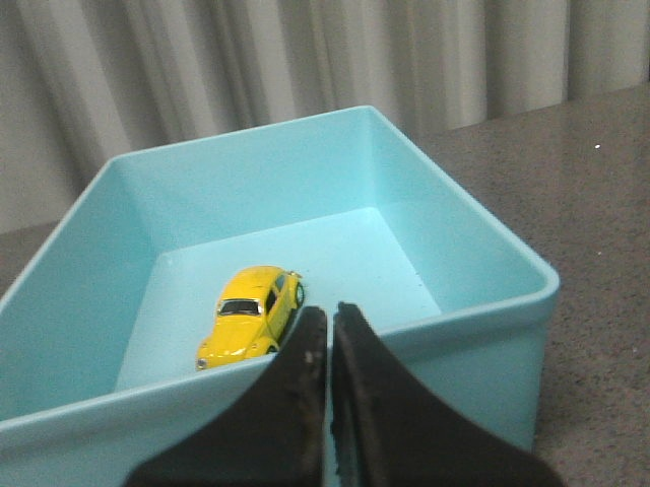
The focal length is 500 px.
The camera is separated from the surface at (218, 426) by 6.2 centimeters.
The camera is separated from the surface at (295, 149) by 43.4 centimeters.
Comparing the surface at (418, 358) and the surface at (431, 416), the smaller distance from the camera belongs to the surface at (431, 416).
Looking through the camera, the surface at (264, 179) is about 44.2 centimeters away.
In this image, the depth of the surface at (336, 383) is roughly 9.7 centimeters.
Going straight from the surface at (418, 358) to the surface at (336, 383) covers 9.1 centimeters.
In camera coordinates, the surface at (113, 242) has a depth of 37.9 centimeters.
